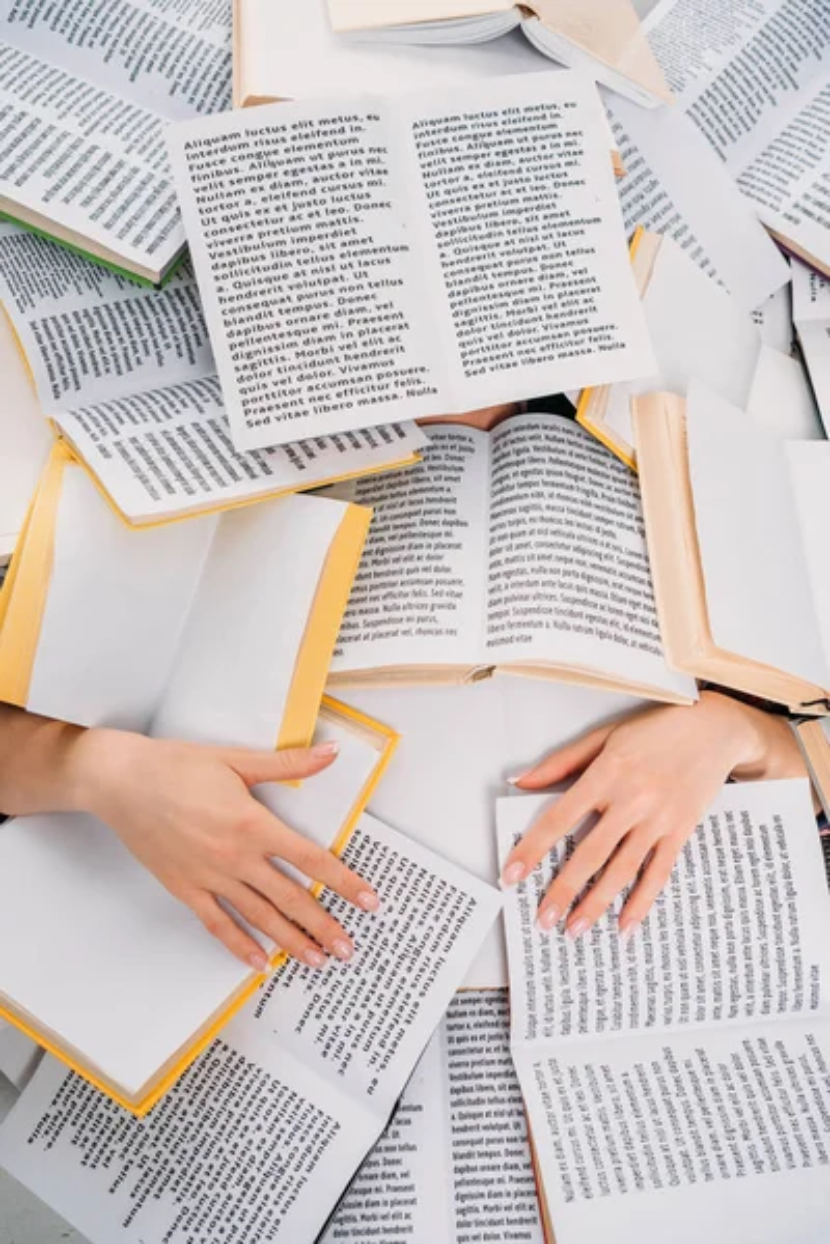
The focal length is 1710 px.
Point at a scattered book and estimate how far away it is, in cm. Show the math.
Location: (409, 253)
Edges: (198, 270), (621, 237)
Span in pixels = √((621 - 198)² + (270 - 237)²) = 424 px
Physical span ≈ 25.0 cm
Distance from the camera = focal length × physical span / span in pixels = 1710 × 25.0 / 424 = 100.8 cm
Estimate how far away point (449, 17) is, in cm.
106.7
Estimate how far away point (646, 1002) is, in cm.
105.9
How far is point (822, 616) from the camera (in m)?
1.04
